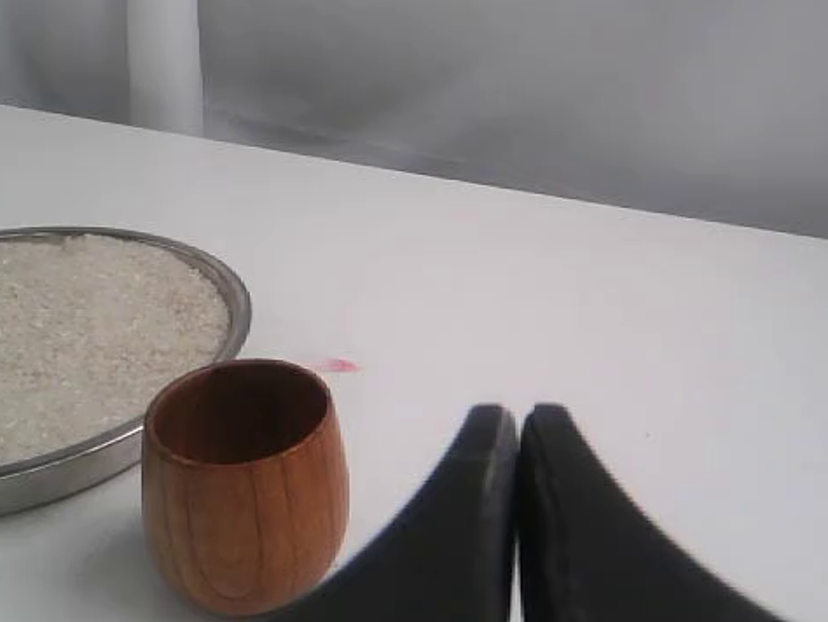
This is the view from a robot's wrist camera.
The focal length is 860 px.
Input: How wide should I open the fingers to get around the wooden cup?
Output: Just about 7.2 cm.
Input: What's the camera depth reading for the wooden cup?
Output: Looks like 28.9 cm.
